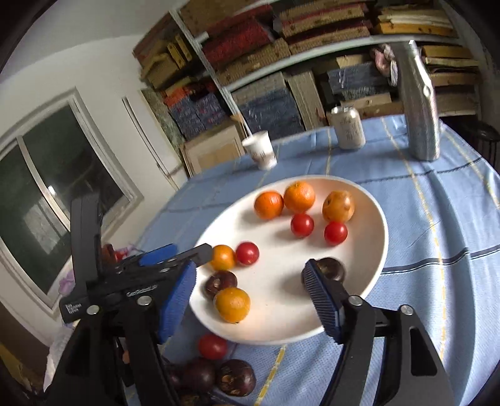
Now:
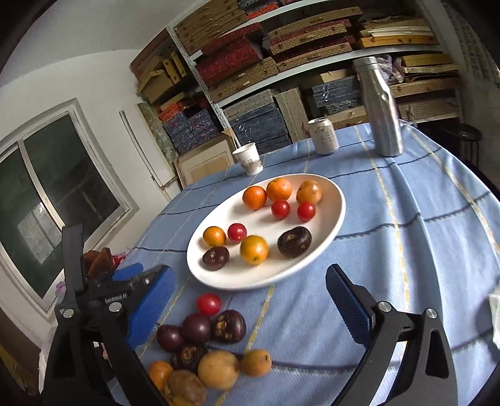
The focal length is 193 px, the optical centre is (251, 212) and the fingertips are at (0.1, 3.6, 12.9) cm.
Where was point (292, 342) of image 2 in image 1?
[308, 402]
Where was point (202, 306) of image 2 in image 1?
[204, 348]
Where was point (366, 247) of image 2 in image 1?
[406, 288]
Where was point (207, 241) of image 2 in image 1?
[212, 263]
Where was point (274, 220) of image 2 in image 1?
[293, 237]
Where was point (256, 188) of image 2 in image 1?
[271, 194]
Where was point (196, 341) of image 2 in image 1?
[198, 389]
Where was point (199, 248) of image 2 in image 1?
[202, 269]
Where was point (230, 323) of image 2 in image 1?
[238, 379]
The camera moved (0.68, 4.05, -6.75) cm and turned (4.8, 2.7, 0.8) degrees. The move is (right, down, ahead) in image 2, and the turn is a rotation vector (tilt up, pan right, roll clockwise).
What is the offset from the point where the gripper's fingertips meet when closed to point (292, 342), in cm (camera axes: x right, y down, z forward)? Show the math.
Match in image 1: (308, 402)
Lens distortion: too large to triangulate
Depth by eye ≈ 15.1 cm
Right of the camera ≈ 3.9 cm
Down from the camera ≈ 12.4 cm
Offset = (right, down, depth) − fingertips = (3.9, 12.4, 15.1) − (0.1, 3.6, 12.9) = (3.8, 8.8, 2.2) cm
Between the fingers? no
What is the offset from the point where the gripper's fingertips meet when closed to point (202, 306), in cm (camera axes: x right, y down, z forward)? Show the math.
Match in image 1: (204, 348)
Lens distortion: too large to triangulate
Depth by eye ≈ 20.8 cm
Right of the camera ≈ -5.8 cm
Down from the camera ≈ 11.2 cm
Offset = (right, down, depth) − fingertips = (-5.8, 11.2, 20.8) − (0.1, 3.6, 12.9) = (-5.9, 7.6, 7.9) cm
Between the fingers? no
